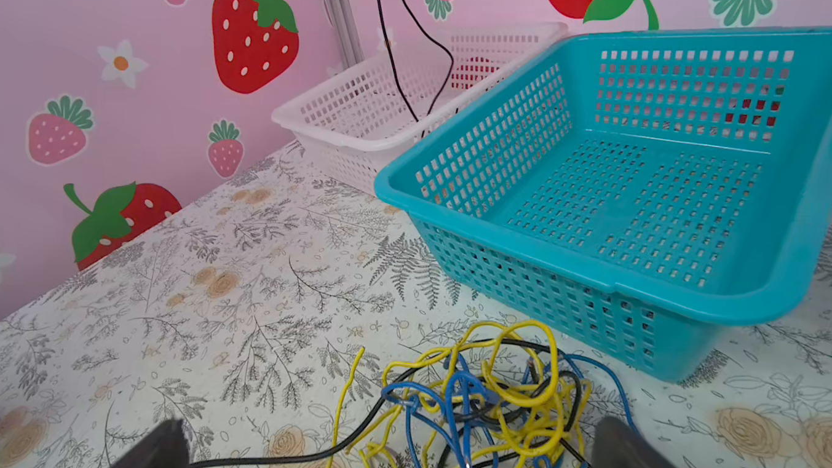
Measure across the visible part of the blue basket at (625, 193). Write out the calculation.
Actual size ≈ 26.3 cm
Opposite edges: (463, 111), (827, 224)
Apparent size = √((827 − 463)² + (224 − 111)²) = 381 px
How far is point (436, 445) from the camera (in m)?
0.265
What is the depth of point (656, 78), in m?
0.443
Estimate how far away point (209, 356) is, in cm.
37.9
